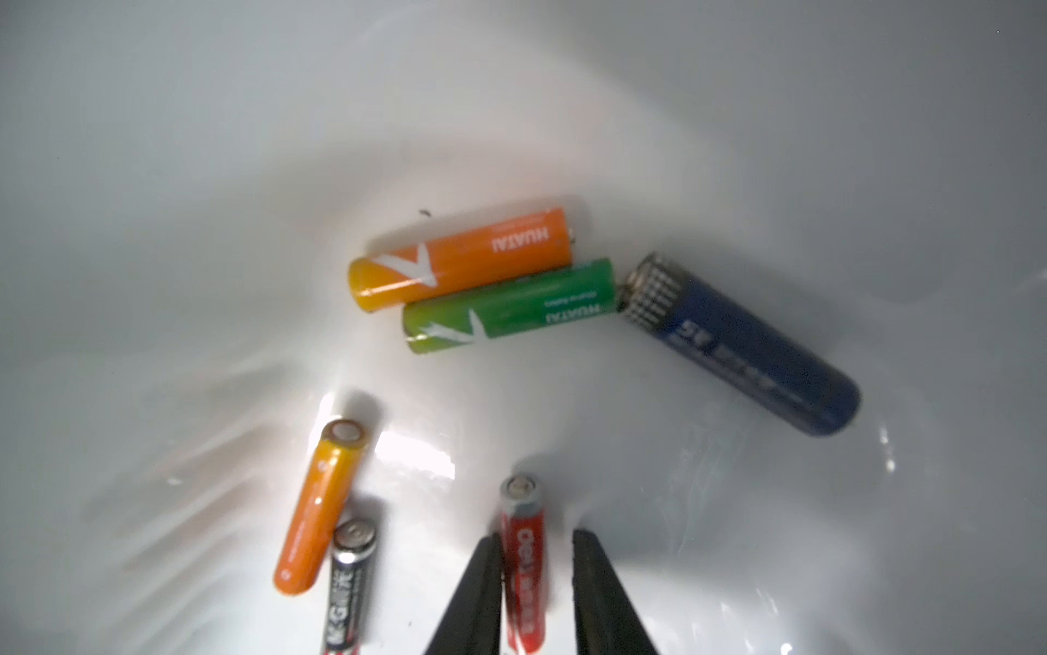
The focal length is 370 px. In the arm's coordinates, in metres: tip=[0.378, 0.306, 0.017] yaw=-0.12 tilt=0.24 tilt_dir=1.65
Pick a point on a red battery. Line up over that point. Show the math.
Red battery: at (524, 510)
Going straight down, the gripper lands at: (527, 545)
Offset right in the picture ≈ 0.000 m
Offset up in the picture ≈ 0.015 m
Picture right, in the arm's axes = (cos(yaw), sin(yaw)) = (cos(-0.12), sin(-0.12)) = (0.993, -0.120)
Picture up, in the arm's axes = (-sin(yaw), cos(yaw)) = (0.120, 0.993)
Move = offset right × picture right + offset up × picture up = 0.000 × (0.993, -0.120) + 0.015 × (0.120, 0.993) = (0.002, 0.015) m
Target = tip + move = (0.378, 0.306) + (0.002, 0.015) = (0.380, 0.321) m
Length of the move = √(0.002² + 0.015²) = 0.015 m
Lined up already (within 0.02 m)? 0.015 < 0.02, so yes
